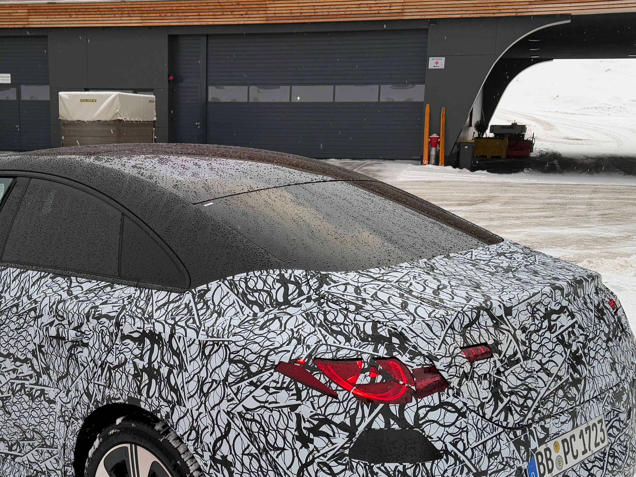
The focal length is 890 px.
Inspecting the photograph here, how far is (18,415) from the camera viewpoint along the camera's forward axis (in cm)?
332

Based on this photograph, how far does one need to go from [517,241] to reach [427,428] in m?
9.31

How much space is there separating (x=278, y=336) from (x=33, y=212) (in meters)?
1.42

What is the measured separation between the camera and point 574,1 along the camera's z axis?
2257 centimetres

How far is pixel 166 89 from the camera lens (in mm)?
25558

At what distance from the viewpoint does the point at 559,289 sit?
118 inches

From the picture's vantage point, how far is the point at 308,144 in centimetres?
2541

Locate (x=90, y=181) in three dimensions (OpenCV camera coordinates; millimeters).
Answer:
(-867, -220, 3351)

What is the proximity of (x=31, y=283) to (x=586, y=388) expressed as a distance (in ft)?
6.55

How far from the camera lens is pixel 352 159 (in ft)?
81.7

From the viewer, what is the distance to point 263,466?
2550 mm

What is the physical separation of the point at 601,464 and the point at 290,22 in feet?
73.3

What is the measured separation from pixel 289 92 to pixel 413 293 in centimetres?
2281

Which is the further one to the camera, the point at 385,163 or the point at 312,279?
the point at 385,163

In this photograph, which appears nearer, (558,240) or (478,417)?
(478,417)

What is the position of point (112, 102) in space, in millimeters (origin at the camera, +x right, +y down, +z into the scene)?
(-5180, -3427, 22388)

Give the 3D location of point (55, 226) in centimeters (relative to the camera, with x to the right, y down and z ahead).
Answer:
(-101, -5, 337)

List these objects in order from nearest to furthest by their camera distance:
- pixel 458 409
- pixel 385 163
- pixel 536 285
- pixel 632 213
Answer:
pixel 458 409, pixel 536 285, pixel 632 213, pixel 385 163

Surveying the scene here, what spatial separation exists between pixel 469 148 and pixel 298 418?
20.7 meters

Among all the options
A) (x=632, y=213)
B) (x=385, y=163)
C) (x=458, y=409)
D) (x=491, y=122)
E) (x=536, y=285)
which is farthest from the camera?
(x=491, y=122)

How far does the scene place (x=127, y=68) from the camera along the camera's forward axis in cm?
2577

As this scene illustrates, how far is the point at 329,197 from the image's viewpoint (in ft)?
11.4
